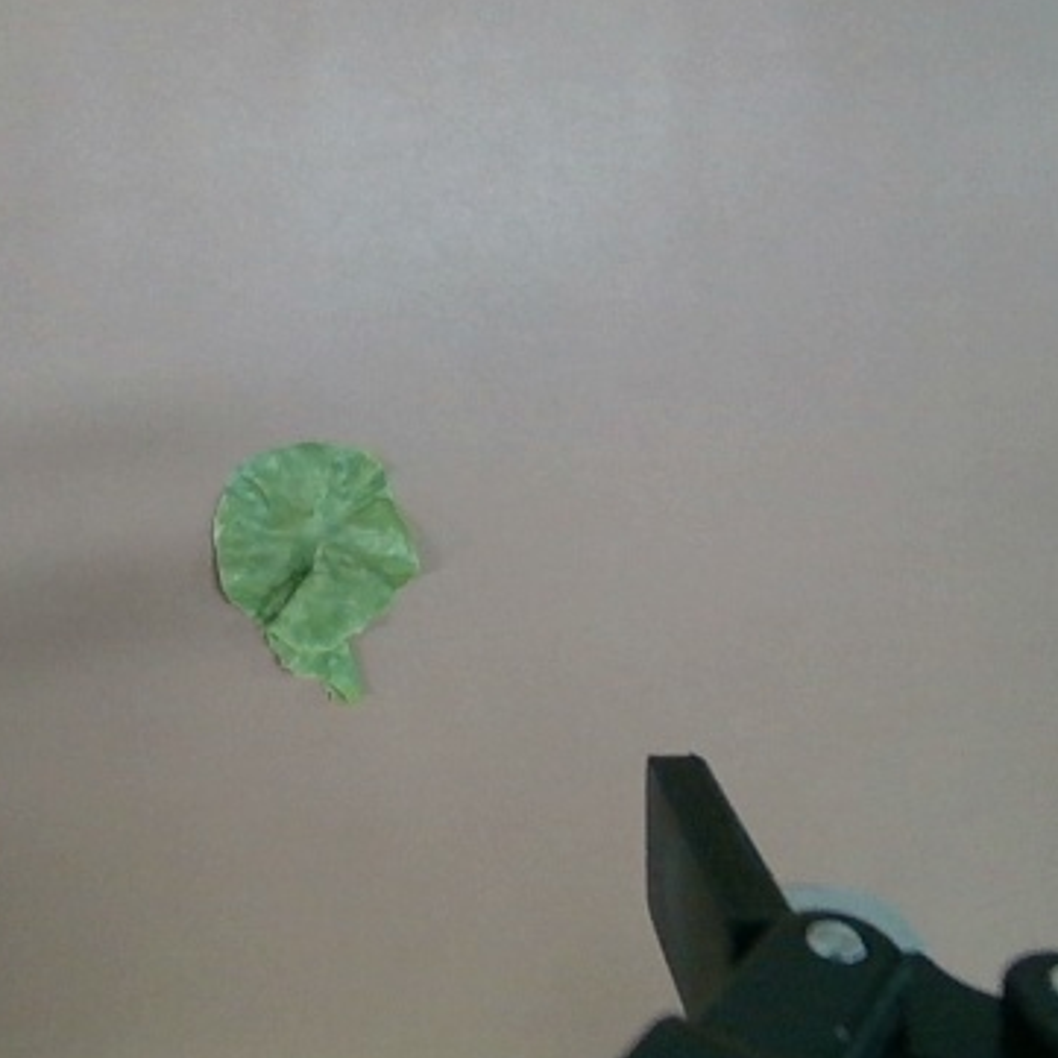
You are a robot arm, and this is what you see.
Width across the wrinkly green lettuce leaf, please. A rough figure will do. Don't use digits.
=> one hundred five millimetres
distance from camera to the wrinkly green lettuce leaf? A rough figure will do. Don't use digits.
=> six hundred eight millimetres
